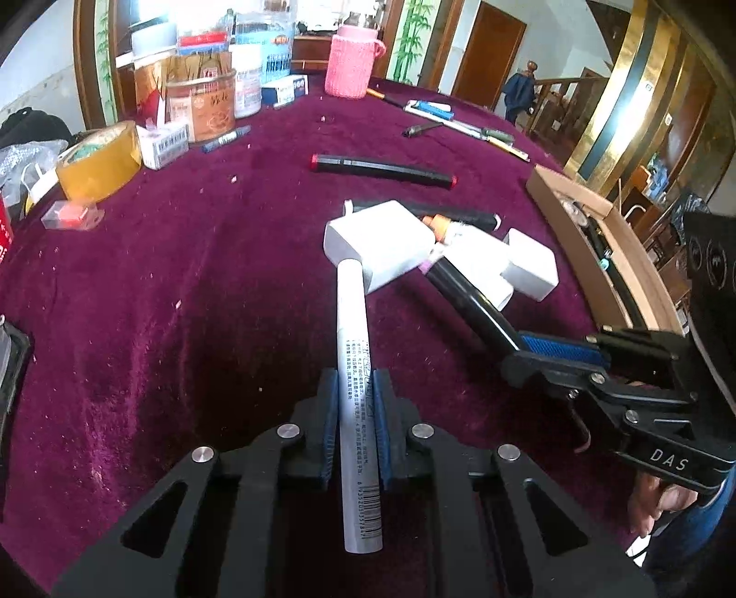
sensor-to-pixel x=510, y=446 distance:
66 millimetres
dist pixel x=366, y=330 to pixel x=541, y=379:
87 millimetres
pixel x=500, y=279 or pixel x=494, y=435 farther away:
pixel x=500, y=279
